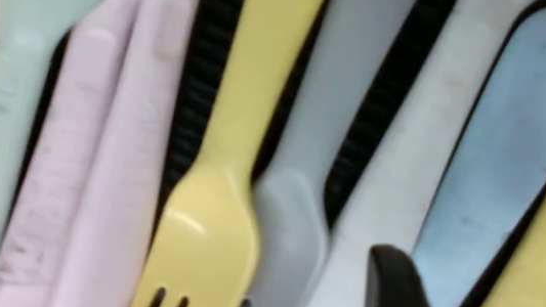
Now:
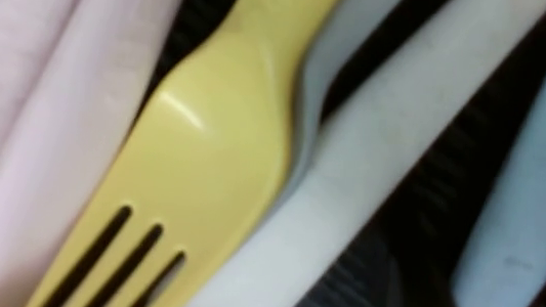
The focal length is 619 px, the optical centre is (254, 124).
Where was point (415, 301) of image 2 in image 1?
on the gripper
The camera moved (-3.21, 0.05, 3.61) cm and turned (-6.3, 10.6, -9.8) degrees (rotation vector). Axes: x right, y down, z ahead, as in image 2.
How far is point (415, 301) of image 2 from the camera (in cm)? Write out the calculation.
In image 1: it moves with the camera, so can't triangulate
Depth ≈ 9.4 cm
